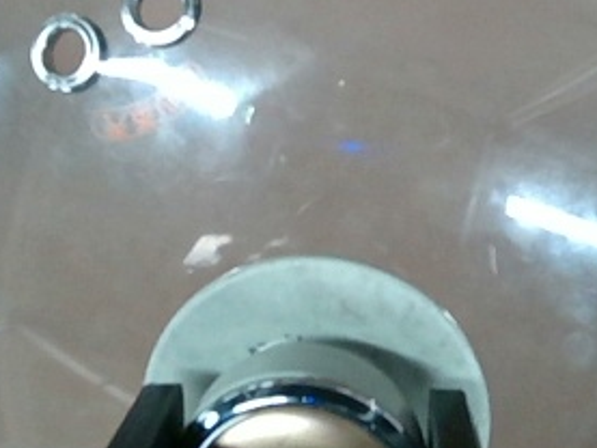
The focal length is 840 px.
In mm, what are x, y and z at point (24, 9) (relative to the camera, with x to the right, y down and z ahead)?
(-66, -52, 203)

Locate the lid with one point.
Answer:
(371, 115)

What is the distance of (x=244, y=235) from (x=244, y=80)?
46 millimetres

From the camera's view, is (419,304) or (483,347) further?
(483,347)

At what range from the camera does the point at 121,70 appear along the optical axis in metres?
0.220

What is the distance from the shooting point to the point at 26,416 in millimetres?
240

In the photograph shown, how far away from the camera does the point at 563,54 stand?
34.1cm

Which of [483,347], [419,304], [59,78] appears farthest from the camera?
[483,347]

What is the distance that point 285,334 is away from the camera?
0.162 metres

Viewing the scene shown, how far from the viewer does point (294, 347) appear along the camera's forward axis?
155 millimetres

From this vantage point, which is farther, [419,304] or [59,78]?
[59,78]

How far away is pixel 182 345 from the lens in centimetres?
16.3

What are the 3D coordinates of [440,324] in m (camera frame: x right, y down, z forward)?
(0.028, 0.019, 0.163)

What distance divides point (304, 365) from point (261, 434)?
14 mm

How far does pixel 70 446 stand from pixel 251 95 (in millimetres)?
112

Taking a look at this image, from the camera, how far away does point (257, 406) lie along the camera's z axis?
0.142m

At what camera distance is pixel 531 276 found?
0.950ft
